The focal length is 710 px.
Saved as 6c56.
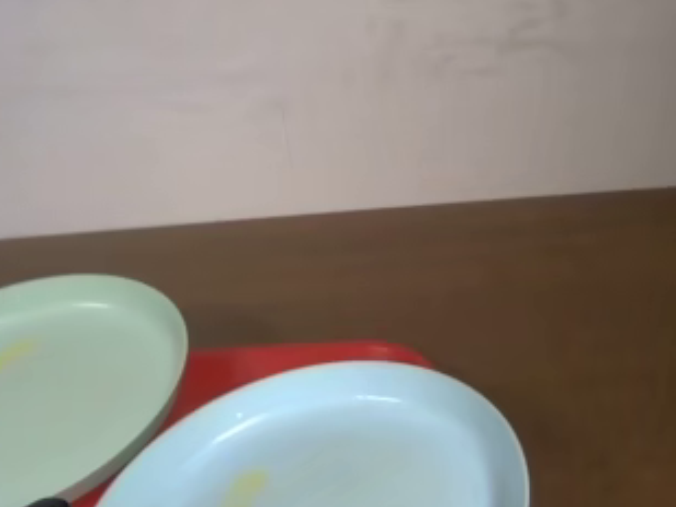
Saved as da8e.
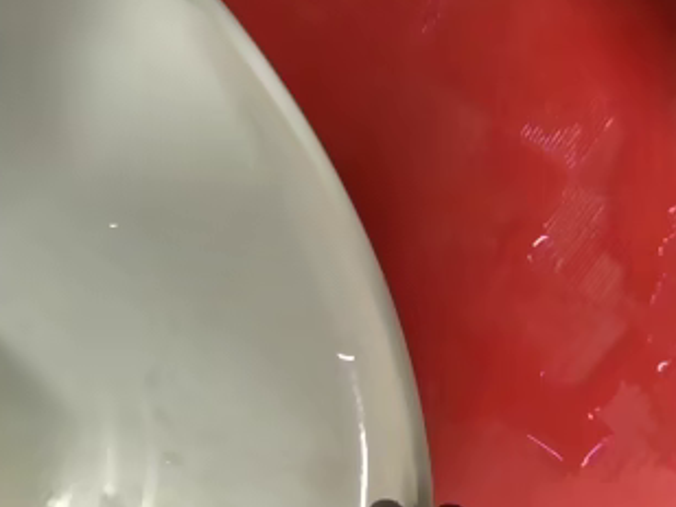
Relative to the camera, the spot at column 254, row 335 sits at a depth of 10.6 cm.
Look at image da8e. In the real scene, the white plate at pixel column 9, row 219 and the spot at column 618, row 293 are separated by 9.0 cm, point to point.
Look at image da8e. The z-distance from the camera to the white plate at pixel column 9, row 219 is 11.3 cm.
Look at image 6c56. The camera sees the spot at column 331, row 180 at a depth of 63.0 cm.
